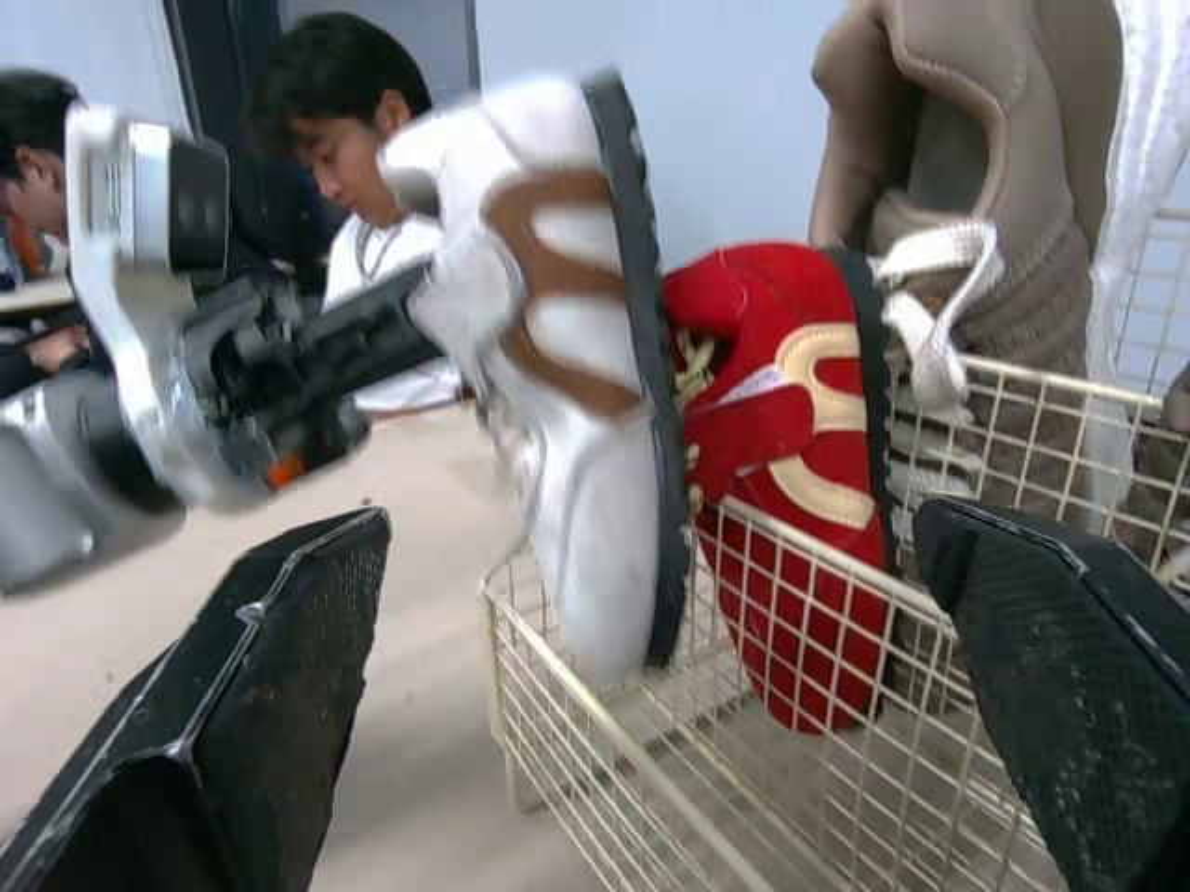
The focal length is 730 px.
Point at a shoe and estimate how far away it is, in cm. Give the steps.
Pixel: (540, 298)
Edge pixels: (497, 90), (617, 680)
Span in the image = √((617 − 497)² + (680 − 90)²) = 602 px
True span ≈ 14.3 cm
Distance from the camera = focal length × true span / span in the image = 730 × 14.3 / 602 = 17.3 cm
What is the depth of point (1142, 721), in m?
0.062
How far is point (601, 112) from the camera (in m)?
0.163
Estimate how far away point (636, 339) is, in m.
0.164
